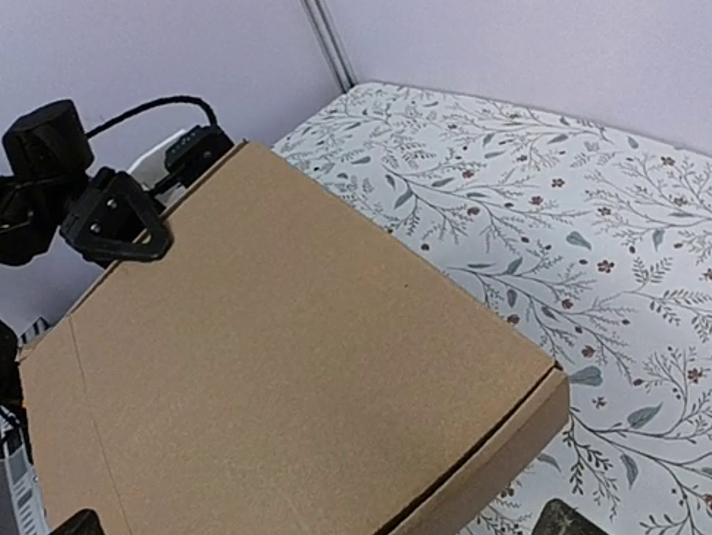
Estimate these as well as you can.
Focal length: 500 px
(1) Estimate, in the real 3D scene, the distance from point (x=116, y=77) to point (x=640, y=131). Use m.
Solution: 0.764 m.
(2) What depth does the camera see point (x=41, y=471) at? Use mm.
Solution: 233 mm.
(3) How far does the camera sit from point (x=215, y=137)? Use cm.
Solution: 37.4 cm.
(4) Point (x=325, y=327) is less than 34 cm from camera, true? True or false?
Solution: True.
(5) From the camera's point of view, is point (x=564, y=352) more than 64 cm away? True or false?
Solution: False.
